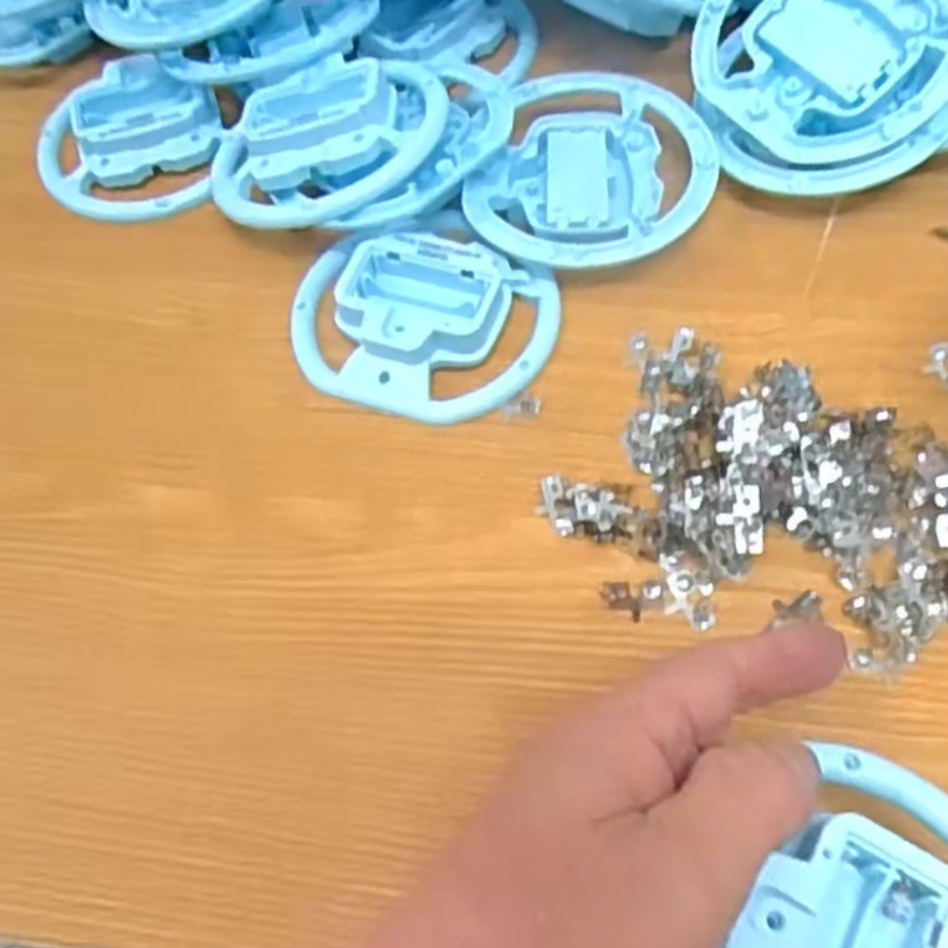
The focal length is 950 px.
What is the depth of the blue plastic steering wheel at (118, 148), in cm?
43.2
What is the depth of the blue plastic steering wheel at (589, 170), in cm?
39.3
